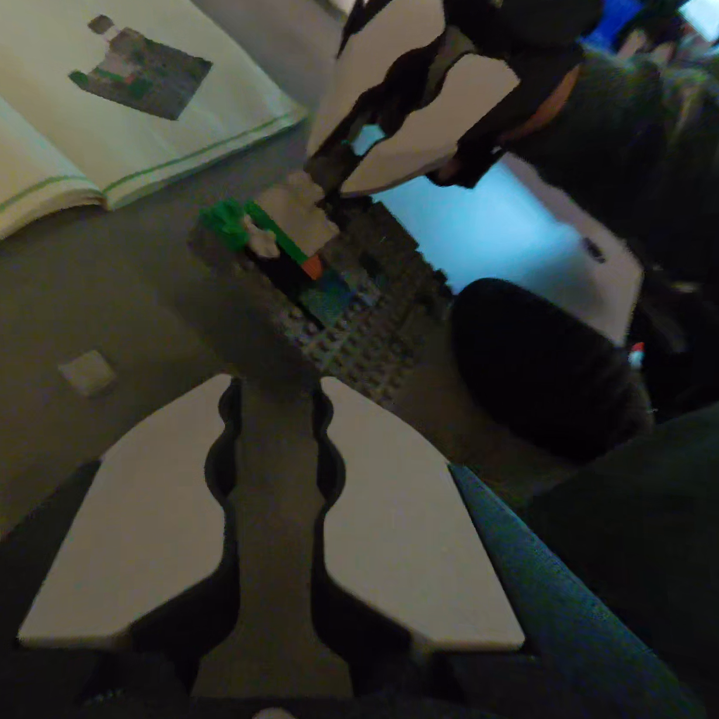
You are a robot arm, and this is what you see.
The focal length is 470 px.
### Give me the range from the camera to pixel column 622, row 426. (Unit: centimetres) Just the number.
36

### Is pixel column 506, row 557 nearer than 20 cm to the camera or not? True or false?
True

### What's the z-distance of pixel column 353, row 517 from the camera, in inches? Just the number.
3

